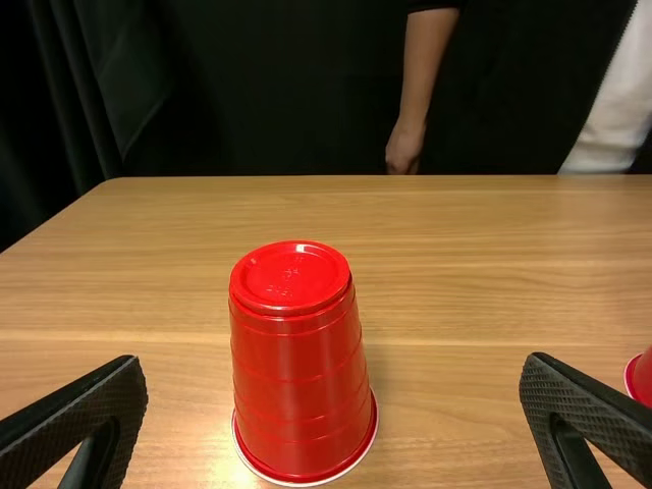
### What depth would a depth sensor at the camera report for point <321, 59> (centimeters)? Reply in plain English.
Looks like 60.1 cm.

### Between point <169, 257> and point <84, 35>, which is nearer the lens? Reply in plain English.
point <169, 257>

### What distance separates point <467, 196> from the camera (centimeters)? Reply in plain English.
Point <467, 196> sits about 54.1 cm away.

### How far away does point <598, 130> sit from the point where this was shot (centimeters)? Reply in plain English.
Around 58.2 cm.

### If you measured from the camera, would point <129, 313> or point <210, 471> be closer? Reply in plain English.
I'd say point <210, 471>.

